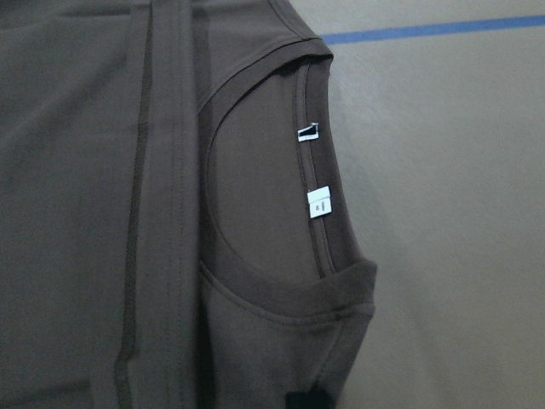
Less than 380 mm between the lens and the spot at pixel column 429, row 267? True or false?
True.
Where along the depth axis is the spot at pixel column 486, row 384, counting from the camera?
Estimated at 204 mm.
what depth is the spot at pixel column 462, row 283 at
224 mm or so.
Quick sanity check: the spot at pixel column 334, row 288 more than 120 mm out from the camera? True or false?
True.
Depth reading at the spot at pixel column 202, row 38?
About 286 mm from the camera.
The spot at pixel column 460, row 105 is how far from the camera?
Depth: 268 mm.
